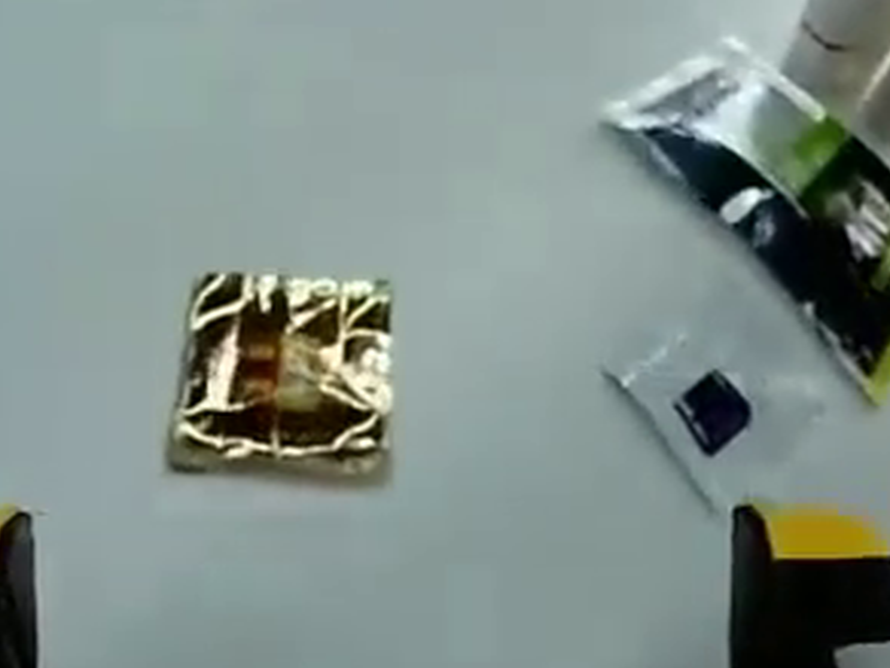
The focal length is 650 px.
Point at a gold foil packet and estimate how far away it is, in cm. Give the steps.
Pixel: (284, 373)
Endpoints: (184, 370), (388, 380)
Size in the image = √((388 - 184)² + (380 - 370)²) = 204 px
Real size ≈ 6.1 cm
Distance from the camera = focal length × real size / size in the image = 650 × 6.1 / 204 = 19.4 cm
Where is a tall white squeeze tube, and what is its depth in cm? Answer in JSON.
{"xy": [845, 38], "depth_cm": 23.3}
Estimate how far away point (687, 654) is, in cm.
13.7
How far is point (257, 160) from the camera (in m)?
0.23
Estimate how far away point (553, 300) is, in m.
0.20
